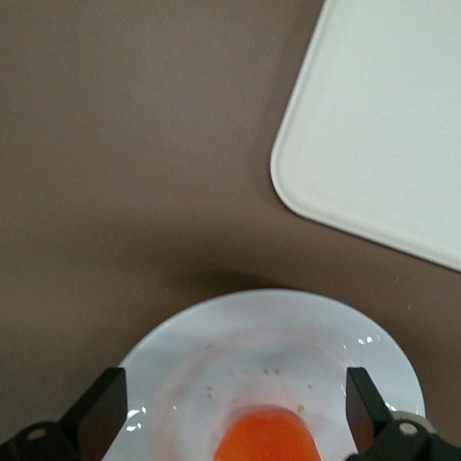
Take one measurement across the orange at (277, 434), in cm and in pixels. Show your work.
Real span ~ 6.0 cm
Edge pixels: (225, 434), (310, 434)
Apparent span = 310 - 225 = 85 px
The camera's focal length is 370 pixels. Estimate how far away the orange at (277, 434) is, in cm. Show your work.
Distance = focal length * real span / apparent span = 370 * 6.0 / 85 = 26.1 cm
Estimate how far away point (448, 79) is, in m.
0.25
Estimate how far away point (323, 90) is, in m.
0.24
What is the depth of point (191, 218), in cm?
25.1
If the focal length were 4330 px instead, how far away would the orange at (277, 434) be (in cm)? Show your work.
Distance = focal length * real span / apparent span = 4330 * 6.0 / 85 = 305.6 cm
